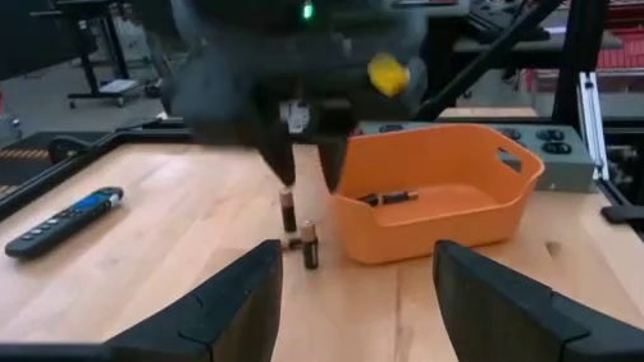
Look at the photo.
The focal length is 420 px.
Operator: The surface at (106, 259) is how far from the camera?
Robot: ~44.9 cm
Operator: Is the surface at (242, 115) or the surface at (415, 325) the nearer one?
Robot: The surface at (242, 115)
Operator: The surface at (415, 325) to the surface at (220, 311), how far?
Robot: ~29.9 cm
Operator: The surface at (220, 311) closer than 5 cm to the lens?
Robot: No
